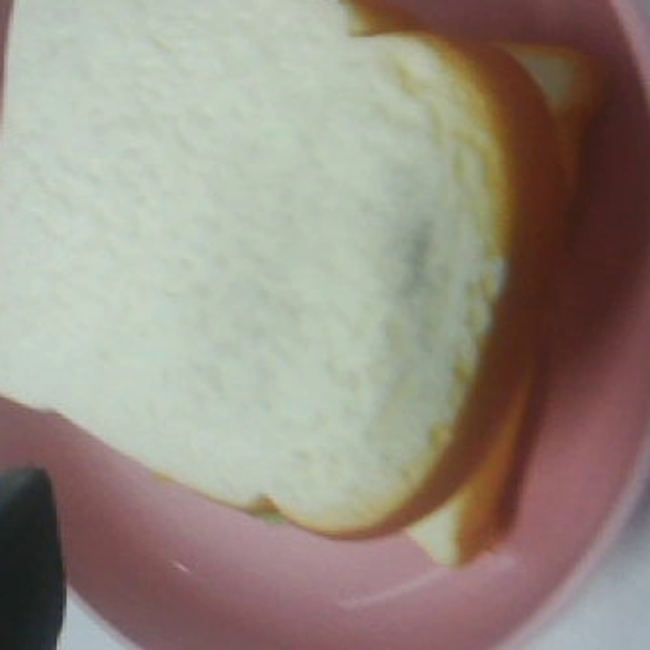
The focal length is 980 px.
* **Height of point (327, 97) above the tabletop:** 58 mm
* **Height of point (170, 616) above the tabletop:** 23 mm
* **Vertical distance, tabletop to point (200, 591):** 16 mm
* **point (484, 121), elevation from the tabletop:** 55 mm
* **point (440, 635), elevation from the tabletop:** 18 mm
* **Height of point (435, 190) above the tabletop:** 56 mm
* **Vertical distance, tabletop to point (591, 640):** 0 mm
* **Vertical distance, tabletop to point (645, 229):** 17 mm
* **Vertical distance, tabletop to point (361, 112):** 58 mm
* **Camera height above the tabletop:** 201 mm
